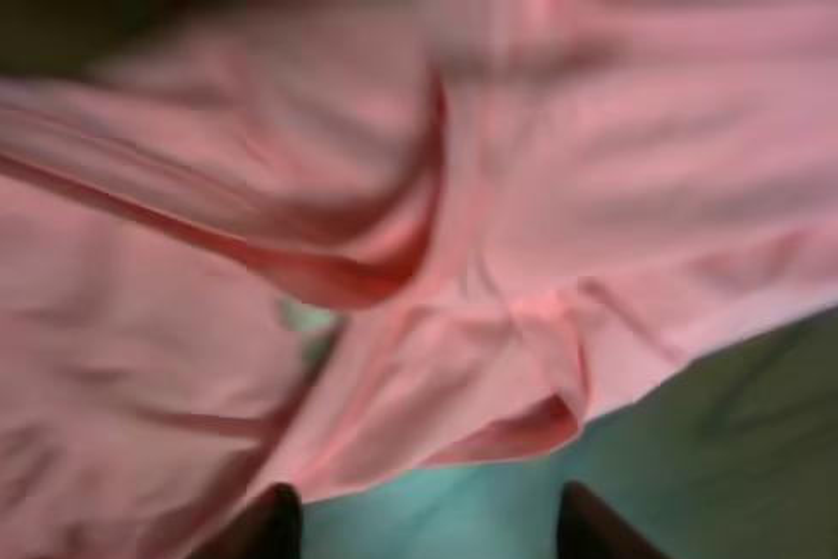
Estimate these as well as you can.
fingers to the pink cloth @ [578, 187] how far
Give it in centimeters. A rough figure will do.
Answer:
19 centimetres
